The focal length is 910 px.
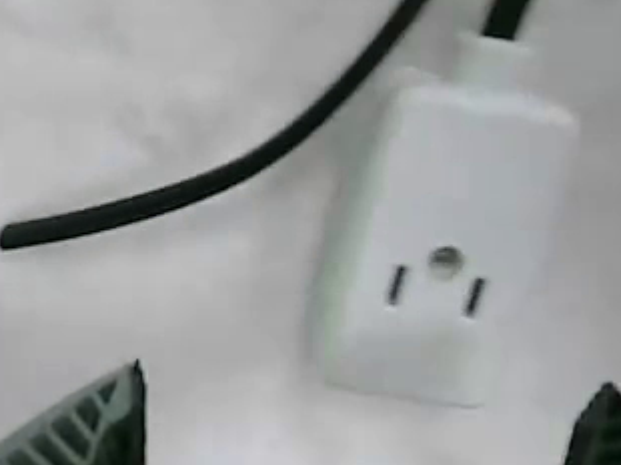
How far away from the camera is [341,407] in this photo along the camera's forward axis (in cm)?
16.2

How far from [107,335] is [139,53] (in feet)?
0.159

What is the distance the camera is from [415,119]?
0.140 metres

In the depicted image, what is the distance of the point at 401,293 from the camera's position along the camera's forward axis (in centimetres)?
15.2

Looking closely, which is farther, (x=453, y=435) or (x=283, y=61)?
(x=453, y=435)

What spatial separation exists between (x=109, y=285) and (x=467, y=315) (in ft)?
0.194

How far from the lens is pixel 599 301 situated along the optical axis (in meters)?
0.159

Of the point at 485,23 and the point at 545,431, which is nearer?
the point at 485,23

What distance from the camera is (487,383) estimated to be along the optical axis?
0.162m

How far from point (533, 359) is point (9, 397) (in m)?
0.090

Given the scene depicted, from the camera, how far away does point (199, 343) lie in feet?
0.500

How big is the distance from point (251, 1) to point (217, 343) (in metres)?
0.057

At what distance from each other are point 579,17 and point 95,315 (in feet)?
0.283

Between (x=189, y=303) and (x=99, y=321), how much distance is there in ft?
0.051

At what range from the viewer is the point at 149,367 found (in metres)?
0.153

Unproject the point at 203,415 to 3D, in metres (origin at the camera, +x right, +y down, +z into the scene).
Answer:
(-0.019, 0.032, 0.159)

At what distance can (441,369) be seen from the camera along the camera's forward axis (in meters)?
0.159

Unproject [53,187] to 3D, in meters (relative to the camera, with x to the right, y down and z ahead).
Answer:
(-0.040, -0.007, 0.137)

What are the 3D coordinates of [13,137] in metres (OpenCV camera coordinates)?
(-0.045, -0.014, 0.133)

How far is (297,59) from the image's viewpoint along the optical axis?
133mm

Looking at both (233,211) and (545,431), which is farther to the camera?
(545,431)
